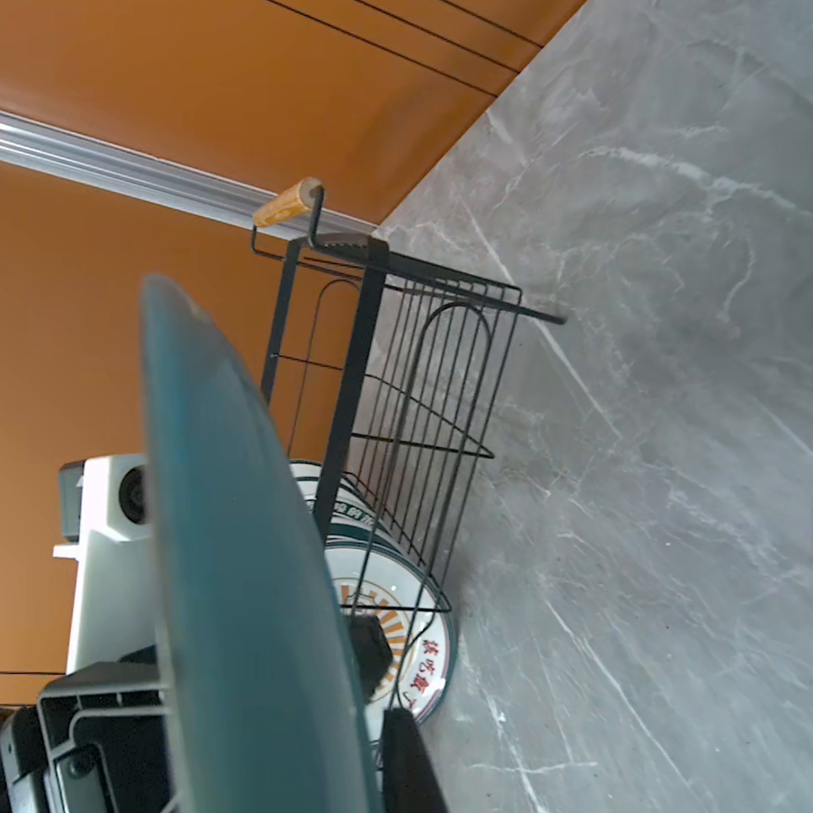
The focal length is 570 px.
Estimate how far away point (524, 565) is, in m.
0.41
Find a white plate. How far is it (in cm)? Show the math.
Pixel: (419, 667)
Edges: (379, 550), (419, 720)
Span in pixels = √((419 − 379)² + (720 − 550)²) = 175 px
Real span ≈ 14.8 cm
Depth = focal length × real span ÷ span in pixels = 570 × 14.8 ÷ 175 = 48.2 cm
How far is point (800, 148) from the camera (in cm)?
26.3
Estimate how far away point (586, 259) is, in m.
0.39
